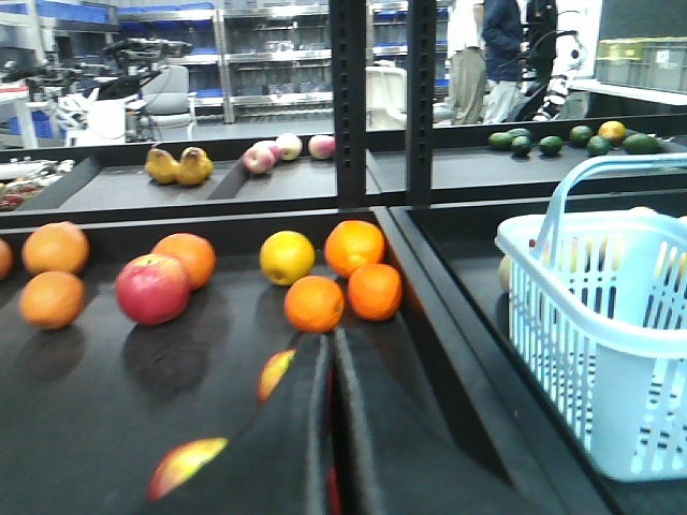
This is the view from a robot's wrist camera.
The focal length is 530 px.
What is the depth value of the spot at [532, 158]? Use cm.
156.2
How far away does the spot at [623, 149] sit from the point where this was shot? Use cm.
160.6
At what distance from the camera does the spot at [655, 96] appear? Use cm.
236.0
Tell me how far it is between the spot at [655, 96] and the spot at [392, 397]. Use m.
2.762
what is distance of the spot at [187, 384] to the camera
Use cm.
60.2
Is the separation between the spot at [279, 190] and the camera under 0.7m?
no
